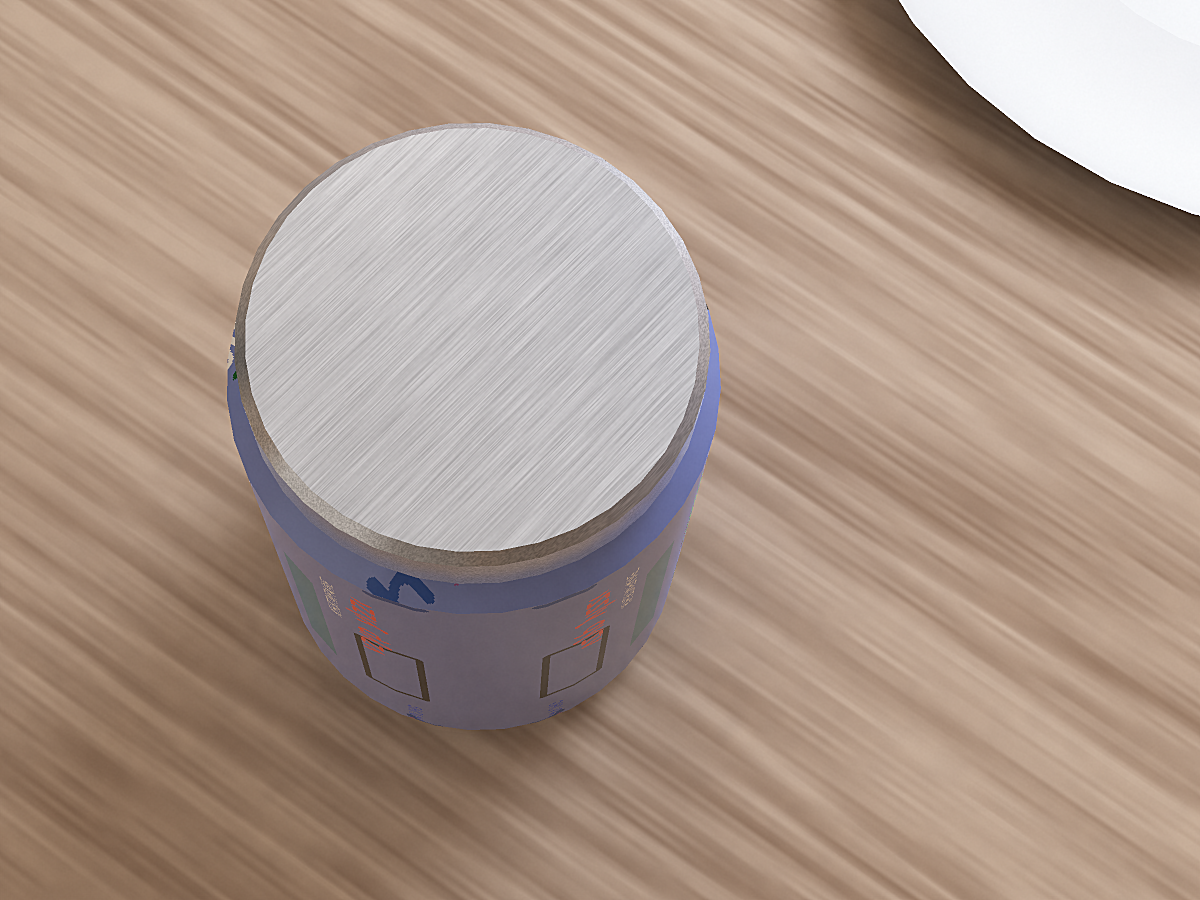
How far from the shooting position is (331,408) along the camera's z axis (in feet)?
1.158

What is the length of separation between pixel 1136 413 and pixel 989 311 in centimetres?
4.2

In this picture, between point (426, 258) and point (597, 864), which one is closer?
point (426, 258)

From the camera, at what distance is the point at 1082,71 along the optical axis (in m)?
0.514

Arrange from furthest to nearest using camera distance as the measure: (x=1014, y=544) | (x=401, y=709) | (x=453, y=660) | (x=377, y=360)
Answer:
(x=1014, y=544) > (x=401, y=709) > (x=453, y=660) > (x=377, y=360)

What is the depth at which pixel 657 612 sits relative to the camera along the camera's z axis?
0.457m

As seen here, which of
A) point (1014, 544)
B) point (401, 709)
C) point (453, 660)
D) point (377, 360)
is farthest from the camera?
point (1014, 544)

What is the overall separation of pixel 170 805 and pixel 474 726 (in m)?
0.068

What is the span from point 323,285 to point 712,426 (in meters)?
0.072

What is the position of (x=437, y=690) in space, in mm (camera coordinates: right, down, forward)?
(-32, 48, 428)

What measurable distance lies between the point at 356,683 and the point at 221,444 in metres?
0.067

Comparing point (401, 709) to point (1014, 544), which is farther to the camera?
point (1014, 544)

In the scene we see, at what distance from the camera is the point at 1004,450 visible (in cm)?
49.5

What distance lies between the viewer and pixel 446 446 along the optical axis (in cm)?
35.2

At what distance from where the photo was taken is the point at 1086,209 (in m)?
0.515

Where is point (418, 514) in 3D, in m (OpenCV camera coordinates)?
(-0.030, 0.010, 0.348)

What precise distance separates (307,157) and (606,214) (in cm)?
16.4

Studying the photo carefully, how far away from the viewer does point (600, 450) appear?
353mm

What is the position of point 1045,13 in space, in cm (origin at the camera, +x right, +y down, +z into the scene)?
(10.8, -10.6, 52.0)

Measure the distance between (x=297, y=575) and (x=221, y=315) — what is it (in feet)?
0.383

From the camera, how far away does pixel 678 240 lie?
14.41 inches

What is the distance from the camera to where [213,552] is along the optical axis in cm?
48.0
